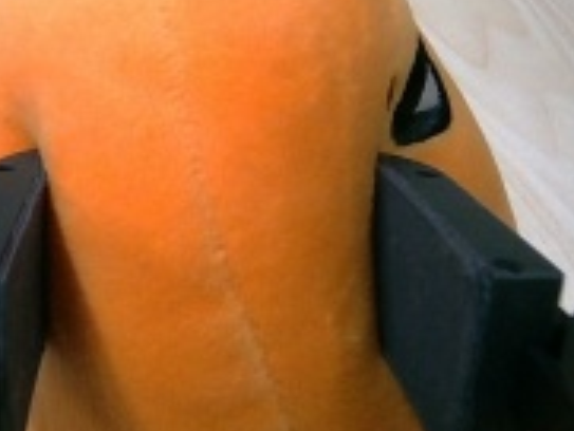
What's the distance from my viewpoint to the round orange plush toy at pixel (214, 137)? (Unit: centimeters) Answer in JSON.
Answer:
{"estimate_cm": 8}
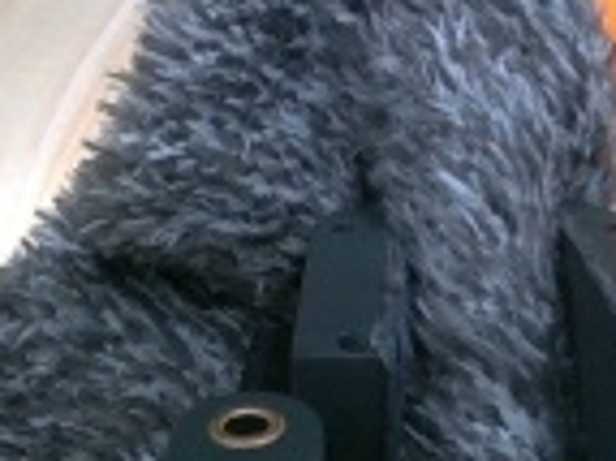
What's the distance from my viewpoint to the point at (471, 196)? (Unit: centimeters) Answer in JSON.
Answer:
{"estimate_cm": 9}
